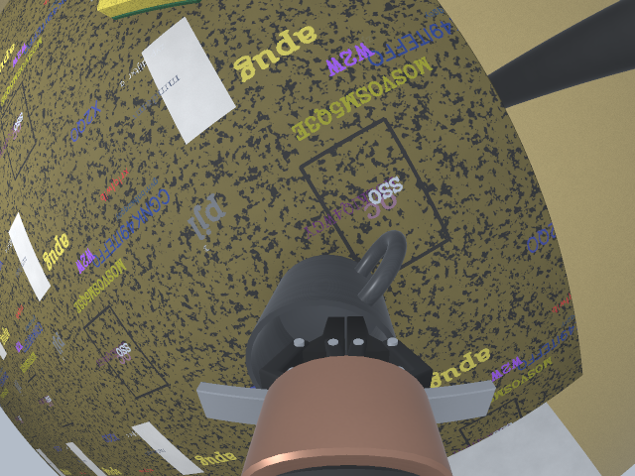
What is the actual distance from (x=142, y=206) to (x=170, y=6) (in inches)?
6.53

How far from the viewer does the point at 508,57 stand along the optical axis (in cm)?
85.8

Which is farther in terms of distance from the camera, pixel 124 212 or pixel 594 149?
pixel 594 149

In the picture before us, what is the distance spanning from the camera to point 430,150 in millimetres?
187

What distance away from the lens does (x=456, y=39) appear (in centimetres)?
16.7

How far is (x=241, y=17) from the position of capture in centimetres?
17.6

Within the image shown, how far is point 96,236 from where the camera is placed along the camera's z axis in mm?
224

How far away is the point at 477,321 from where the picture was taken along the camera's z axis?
21.1cm

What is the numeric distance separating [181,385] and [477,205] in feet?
0.99

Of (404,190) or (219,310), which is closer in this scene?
(404,190)

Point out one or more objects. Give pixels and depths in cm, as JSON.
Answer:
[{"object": "mug", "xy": [329, 290], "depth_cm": 14.6}]

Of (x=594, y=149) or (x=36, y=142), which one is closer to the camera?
(x=36, y=142)

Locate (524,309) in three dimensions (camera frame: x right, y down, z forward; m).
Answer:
(0.171, 0.061, 0.205)

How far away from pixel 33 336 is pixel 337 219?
17.28 inches

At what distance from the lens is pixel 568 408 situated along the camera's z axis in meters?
1.18

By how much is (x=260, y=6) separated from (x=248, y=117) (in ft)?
0.29

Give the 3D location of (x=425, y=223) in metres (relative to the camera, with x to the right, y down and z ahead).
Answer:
(0.074, -0.010, 0.198)

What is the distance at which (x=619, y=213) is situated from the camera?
3.039ft
